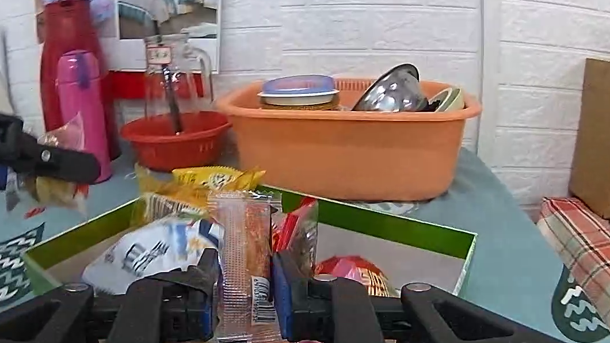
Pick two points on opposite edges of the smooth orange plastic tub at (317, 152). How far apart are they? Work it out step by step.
Actual size ≈ 26.4 cm
Edge pixels: (235, 137), (459, 150)
Size in the image = √((459 - 235)² + (150 - 137)²) = 224 px
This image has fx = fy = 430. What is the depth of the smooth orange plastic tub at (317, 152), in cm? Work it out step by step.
Distance from the camera = focal length × actual size / size in the image = 430 × 26.4 / 224 = 50.7 cm
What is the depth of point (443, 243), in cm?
28.7
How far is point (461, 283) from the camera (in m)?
0.216
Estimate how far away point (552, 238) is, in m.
0.534
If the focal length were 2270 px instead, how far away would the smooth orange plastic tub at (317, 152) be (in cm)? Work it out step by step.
Distance from the camera = focal length × actual size / size in the image = 2270 × 26.4 / 224 = 267.5 cm
